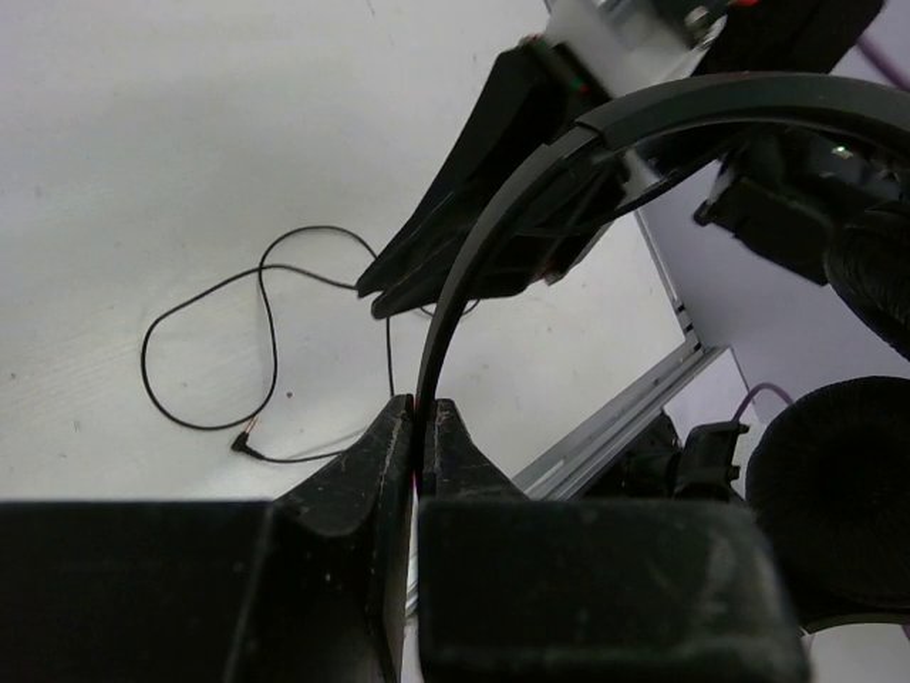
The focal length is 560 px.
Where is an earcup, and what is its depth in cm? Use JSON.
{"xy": [829, 466], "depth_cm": 15.5}
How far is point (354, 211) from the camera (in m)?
0.484
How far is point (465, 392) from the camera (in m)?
0.515
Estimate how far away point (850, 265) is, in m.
0.133
